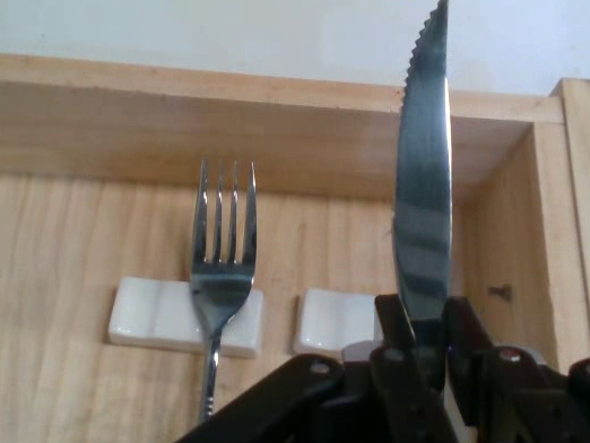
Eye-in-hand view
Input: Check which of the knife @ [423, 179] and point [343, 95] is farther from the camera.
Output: point [343, 95]
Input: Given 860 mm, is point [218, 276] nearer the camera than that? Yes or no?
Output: yes
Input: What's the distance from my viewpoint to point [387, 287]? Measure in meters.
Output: 0.376 m
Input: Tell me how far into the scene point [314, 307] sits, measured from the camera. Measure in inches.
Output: 13.8 in
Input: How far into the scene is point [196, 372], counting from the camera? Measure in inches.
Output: 13.8 in
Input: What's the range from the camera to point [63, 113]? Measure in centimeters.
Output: 33.6 cm
